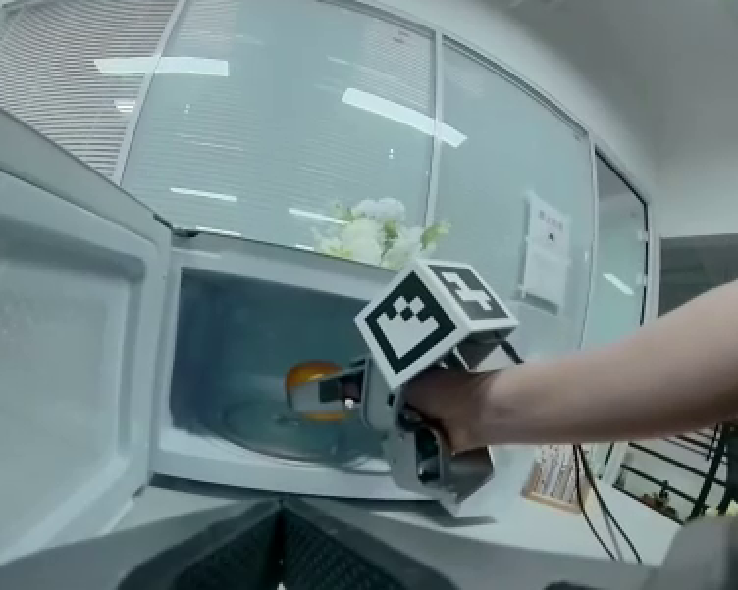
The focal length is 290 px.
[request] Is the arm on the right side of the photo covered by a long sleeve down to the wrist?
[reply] No, it's bare
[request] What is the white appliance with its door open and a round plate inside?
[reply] A microwave oven
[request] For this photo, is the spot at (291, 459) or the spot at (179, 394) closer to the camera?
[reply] spot at (291, 459)
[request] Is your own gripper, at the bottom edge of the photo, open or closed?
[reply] Closed
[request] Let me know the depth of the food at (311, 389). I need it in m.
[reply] 0.250
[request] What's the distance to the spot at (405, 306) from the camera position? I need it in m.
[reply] 0.203
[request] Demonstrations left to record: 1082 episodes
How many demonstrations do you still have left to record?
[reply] 1082 episodes
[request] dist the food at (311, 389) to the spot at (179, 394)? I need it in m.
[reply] 0.229
